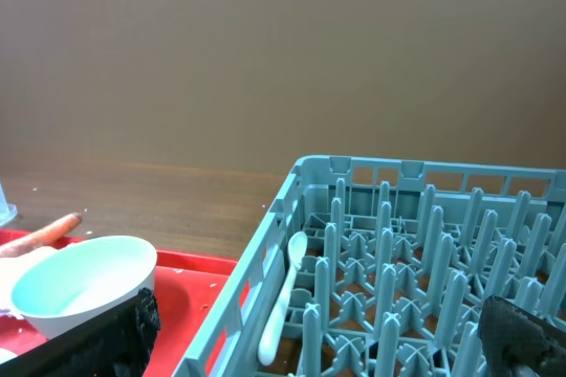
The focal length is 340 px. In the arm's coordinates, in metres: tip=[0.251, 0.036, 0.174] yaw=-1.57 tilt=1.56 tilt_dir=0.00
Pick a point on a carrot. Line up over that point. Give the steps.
Carrot: at (43, 237)
Where the gripper would land: below the image
Error right in the image ≈ -0.328 m
Error up in the image ≈ 0.262 m
Image right, in the arm's axes = (cos(yaw), sin(yaw)) = (cos(-1.57), sin(-1.57)) = (0.001, -1.000)
Image up, in the arm's axes = (-sin(yaw), cos(yaw)) = (1.000, 0.001)
Move = error right × image right + error up × image up = -0.328 × (0.001, -1.000) + 0.262 × (1.000, 0.001) = (0.262, 0.328) m
Target = tip + move = (0.251, 0.036) + (0.262, 0.328) = (0.513, 0.364) m
Length of the move = √(0.262² + 0.328²) = 0.420 m
Lined up before the move (within 0.02 m)? 0.420 ≥ 0.02, so no
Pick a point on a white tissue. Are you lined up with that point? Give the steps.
White tissue: at (5, 268)
Where the gripper would land: below the image
Error right in the image ≈ -0.319 m
Error up in the image ≈ 0.201 m
Image right, in the arm's axes = (cos(yaw), sin(yaw)) = (cos(-1.57), sin(-1.57)) = (0.001, -1.000)
Image up, in the arm's axes = (-sin(yaw), cos(yaw)) = (1.000, 0.001)
Move = error right × image right + error up × image up = -0.319 × (0.001, -1.000) + 0.201 × (1.000, 0.001) = (0.201, 0.319) m
Target = tip + move = (0.251, 0.036) + (0.201, 0.319) = (0.452, 0.355) m
Length of the move = √(0.201² + 0.319²) = 0.377 m
Lined up (within 0.02 m)? 0.377 ≥ 0.02, so no
